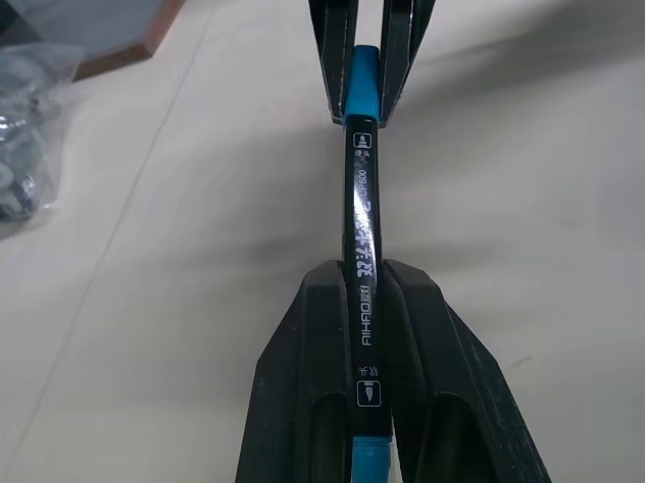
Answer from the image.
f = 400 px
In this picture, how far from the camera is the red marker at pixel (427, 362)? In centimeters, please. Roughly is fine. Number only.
No red marker visible.
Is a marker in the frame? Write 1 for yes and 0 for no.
1
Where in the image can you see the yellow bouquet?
No yellow bouquet in view.
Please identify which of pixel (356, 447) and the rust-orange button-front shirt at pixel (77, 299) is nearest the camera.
No rust-orange button-front shirt in this image.
